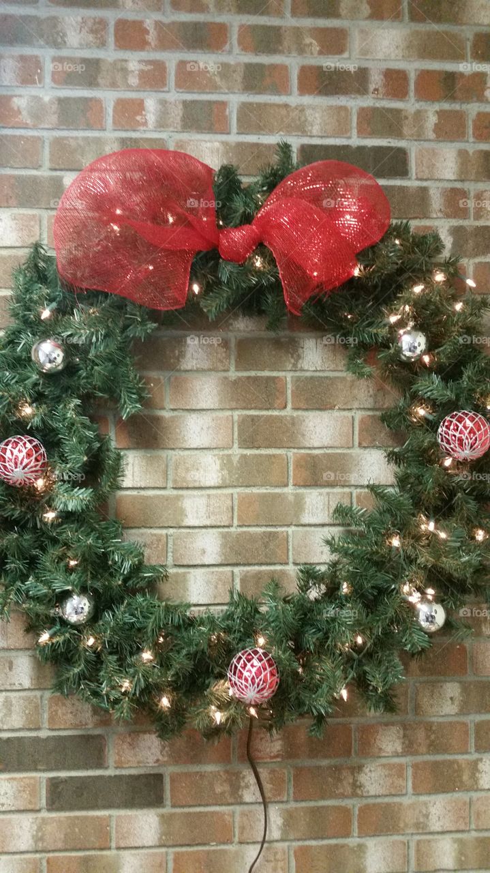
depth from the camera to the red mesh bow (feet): 4.6
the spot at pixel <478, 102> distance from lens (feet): 4.9
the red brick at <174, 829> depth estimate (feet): 4.8
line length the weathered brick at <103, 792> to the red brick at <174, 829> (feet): 0.4
